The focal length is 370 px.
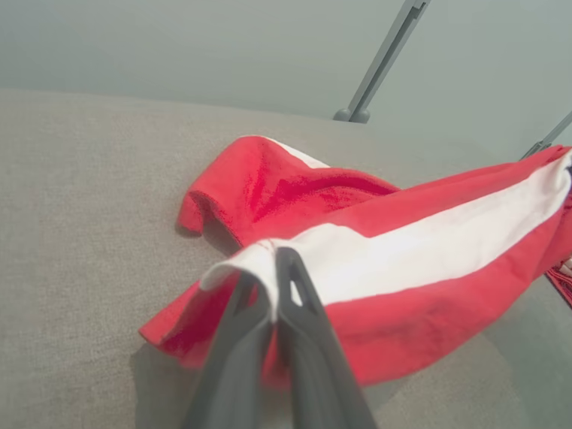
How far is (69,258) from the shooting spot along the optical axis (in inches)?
8.98

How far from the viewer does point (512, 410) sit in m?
0.289

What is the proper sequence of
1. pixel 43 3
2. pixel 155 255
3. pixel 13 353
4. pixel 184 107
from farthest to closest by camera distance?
1. pixel 43 3
2. pixel 184 107
3. pixel 155 255
4. pixel 13 353

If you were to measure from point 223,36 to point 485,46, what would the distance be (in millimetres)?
652

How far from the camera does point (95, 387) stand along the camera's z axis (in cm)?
18.5

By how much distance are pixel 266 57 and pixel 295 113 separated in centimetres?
16.1

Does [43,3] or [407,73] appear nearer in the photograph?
[43,3]

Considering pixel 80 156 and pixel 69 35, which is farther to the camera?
pixel 69 35

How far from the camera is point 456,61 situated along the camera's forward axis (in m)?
0.921

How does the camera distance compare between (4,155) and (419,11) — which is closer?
(4,155)

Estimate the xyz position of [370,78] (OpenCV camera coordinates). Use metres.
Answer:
(0.196, -0.316, 0.874)

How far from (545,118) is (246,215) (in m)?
1.341

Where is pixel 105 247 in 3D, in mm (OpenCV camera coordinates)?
(-121, 22, 243)

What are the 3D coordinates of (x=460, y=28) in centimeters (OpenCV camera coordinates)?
(39.3, -41.9, 84.8)

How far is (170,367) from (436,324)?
14.5cm

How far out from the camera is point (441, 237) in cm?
19.4

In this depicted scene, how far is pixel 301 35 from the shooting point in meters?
0.729

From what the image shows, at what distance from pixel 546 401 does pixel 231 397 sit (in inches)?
14.51

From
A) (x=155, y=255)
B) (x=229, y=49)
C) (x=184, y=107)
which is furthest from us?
(x=229, y=49)

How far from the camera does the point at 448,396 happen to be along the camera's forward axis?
0.885 ft

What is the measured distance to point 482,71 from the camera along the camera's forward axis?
0.974 metres

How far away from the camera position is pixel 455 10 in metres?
0.809

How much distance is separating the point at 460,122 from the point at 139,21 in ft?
3.005
